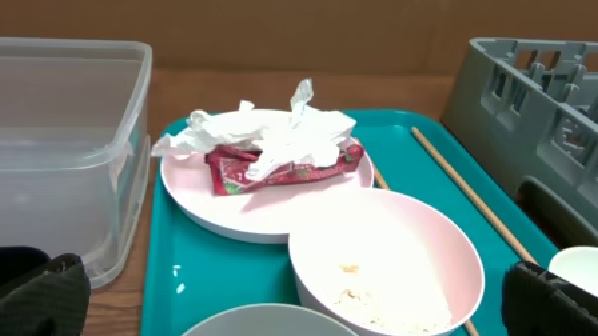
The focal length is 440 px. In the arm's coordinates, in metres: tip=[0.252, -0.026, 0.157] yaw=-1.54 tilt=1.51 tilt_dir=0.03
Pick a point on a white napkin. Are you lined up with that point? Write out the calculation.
White napkin: pixel (303, 142)
Going straight down, the gripper lands: below the picture
Gap right in the picture ≈ 0.018 m
Gap up in the picture ≈ 0.253 m
Picture right, in the arm's axes = (cos(yaw), sin(yaw)) = (cos(-1.54), sin(-1.54)) = (0.031, -1.000)
Picture up, in the arm's axes = (-sin(yaw), cos(yaw)) = (1.000, 0.031)
Move = gap right · picture right + gap up · picture up = 0.018 · (0.031, -1.000) + 0.253 · (1.000, 0.031) = (0.254, -0.010) m
Target = tip + move = (0.252, -0.026) + (0.254, -0.010) = (0.506, -0.036) m
Distance to move = √(0.254² + (-0.010)²) = 0.254 m
Lined up (within 0.02 m)? 0.254 ≥ 0.02, so no
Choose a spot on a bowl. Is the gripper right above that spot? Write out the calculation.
Bowl: pixel (383, 251)
Going straight down, the gripper lands: below the picture
Gap right in the picture ≈ 0.081 m
Gap up in the picture ≈ 0.168 m
Picture right, in the arm's axes = (cos(yaw), sin(yaw)) = (cos(-1.54), sin(-1.54)) = (0.031, -1.000)
Picture up, in the arm's axes = (-sin(yaw), cos(yaw)) = (1.000, 0.031)
Move = gap right · picture right + gap up · picture up = 0.081 · (0.031, -1.000) + 0.168 · (1.000, 0.031) = (0.171, -0.076) m
Target = tip + move = (0.252, -0.026) + (0.171, -0.076) = (0.423, -0.102) m
Distance to move = √(0.171² + (-0.076)²) = 0.187 m
Lined up (within 0.02 m)? 0.187 ≥ 0.02, so no
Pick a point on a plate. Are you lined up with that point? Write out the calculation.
Plate: pixel (256, 216)
Going straight down, the gripper lands: below the picture
Gap right in the picture ≈ -0.016 m
Gap up in the picture ≈ 0.203 m
Picture right, in the arm's axes = (cos(yaw), sin(yaw)) = (cos(-1.54), sin(-1.54)) = (0.031, -1.000)
Picture up, in the arm's axes = (-sin(yaw), cos(yaw)) = (1.000, 0.031)
Move = gap right · picture right + gap up · picture up = -0.016 · (0.031, -1.000) + 0.203 · (1.000, 0.031) = (0.203, 0.022) m
Target = tip + move = (0.252, -0.026) + (0.203, 0.022) = (0.455, -0.004) m
Distance to move = √(0.203² + 0.022²) = 0.204 m
Lined up (within 0.02 m)? 0.204 ≥ 0.02, so no
